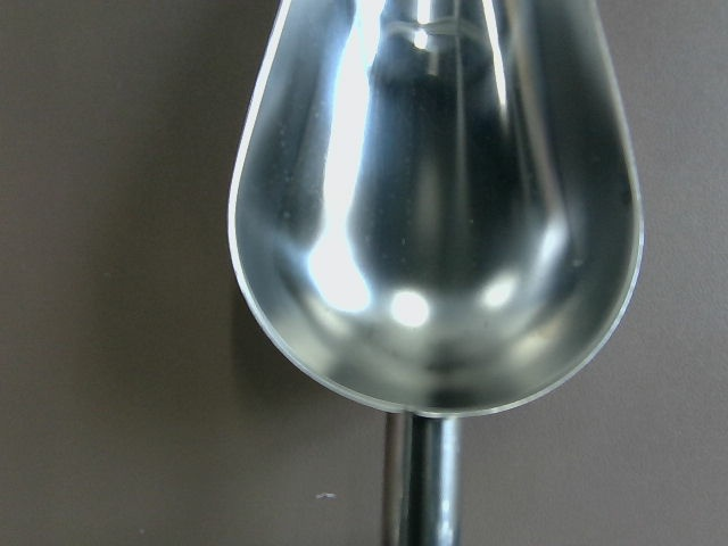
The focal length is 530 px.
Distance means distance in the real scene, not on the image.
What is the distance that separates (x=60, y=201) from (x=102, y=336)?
0.044m

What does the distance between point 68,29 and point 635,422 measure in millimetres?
215

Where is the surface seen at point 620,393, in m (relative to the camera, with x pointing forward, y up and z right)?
(0.164, -0.038, 0.080)

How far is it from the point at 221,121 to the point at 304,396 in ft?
0.294

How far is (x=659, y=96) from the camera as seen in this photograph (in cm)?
16.3

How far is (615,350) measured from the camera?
0.164 meters

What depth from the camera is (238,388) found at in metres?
0.164

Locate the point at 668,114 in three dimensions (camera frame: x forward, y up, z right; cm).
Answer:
(16.3, 4.9, 9.4)

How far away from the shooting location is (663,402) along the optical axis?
0.164 m

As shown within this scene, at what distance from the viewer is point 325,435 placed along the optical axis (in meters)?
0.164

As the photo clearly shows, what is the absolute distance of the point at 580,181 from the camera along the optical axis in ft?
0.476

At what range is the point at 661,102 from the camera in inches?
6.43

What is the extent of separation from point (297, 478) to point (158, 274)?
0.077 m

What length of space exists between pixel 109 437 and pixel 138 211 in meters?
0.071

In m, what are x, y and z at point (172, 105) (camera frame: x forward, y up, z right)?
(0.164, 0.052, -0.060)

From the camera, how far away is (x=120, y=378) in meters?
0.164

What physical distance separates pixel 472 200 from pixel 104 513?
0.148 meters

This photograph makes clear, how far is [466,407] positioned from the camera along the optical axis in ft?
0.454
